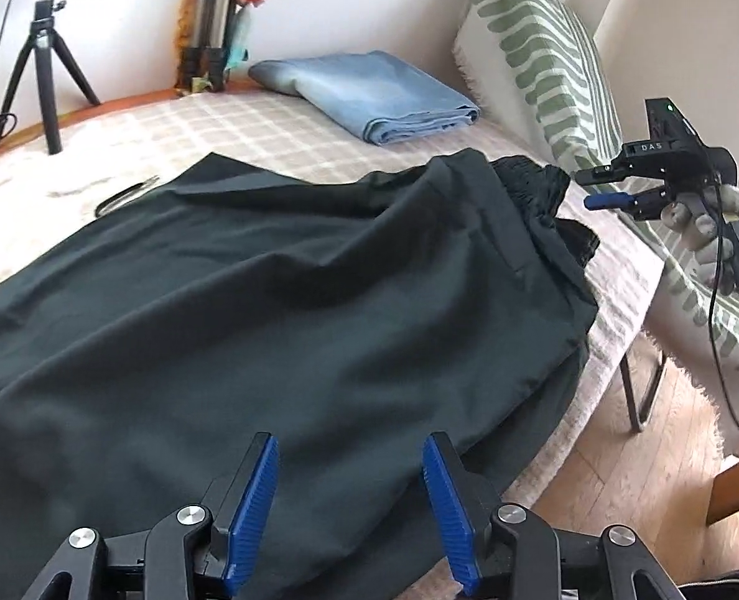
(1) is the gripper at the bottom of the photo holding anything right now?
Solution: no, its jaws are open and there's nothing between them.
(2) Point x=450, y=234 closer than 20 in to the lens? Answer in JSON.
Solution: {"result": true}
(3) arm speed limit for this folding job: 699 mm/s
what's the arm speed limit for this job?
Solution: the arm speed limit is 699 mm/s.
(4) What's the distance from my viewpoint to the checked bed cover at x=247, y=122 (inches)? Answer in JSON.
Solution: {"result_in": 15.2}
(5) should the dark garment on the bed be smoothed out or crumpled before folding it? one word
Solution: smoothed
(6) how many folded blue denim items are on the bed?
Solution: just one
